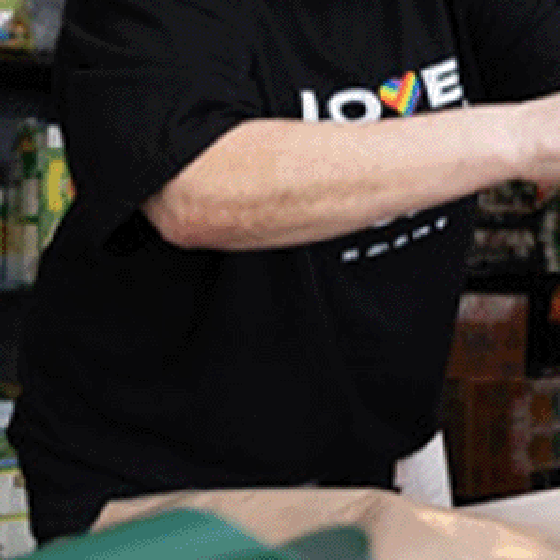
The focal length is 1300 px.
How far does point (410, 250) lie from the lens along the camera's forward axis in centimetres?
120

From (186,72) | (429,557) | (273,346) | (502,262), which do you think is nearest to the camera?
(429,557)

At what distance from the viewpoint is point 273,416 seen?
3.78 feet

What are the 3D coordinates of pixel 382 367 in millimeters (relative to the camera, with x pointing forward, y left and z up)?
(1195, -94, -79)

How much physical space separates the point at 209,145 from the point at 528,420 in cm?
276

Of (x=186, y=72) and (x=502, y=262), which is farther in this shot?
(x=502, y=262)

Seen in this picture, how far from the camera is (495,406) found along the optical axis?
11.5ft

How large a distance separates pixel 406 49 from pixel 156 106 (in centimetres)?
34

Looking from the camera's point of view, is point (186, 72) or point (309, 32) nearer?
point (186, 72)

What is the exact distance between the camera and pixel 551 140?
2.94ft

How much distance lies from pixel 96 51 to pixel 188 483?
392mm

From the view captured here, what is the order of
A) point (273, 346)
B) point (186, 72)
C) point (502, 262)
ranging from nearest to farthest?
1. point (186, 72)
2. point (273, 346)
3. point (502, 262)

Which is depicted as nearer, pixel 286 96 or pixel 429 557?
pixel 429 557

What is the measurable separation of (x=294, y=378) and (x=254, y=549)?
806 mm

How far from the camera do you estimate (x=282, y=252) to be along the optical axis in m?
1.14

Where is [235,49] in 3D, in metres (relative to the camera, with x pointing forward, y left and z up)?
(1.04, 0.04, 0.19)

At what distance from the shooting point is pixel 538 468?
3602 mm

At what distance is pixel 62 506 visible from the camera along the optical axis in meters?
1.21

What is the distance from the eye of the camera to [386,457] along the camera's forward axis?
1224 millimetres

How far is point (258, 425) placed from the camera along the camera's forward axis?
45.3 inches

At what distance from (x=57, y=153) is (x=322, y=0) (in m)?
1.65

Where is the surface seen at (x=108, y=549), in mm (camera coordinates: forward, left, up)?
(352, 45, -70)

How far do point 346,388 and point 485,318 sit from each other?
7.97 ft
